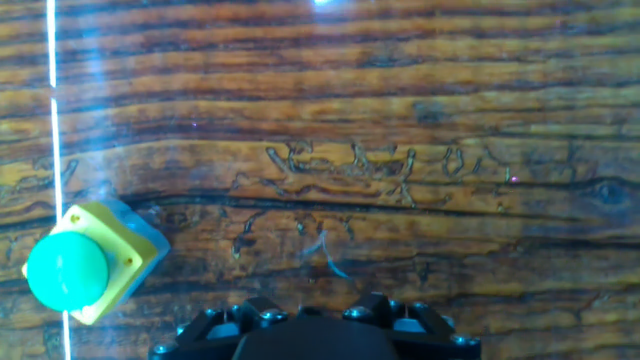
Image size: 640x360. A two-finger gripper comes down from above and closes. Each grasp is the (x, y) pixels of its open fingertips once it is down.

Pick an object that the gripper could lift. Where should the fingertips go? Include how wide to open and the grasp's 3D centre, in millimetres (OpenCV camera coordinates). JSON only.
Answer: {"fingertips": [[45, 231], [134, 292]], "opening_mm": 84, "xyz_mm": [-182, 67, 354]}

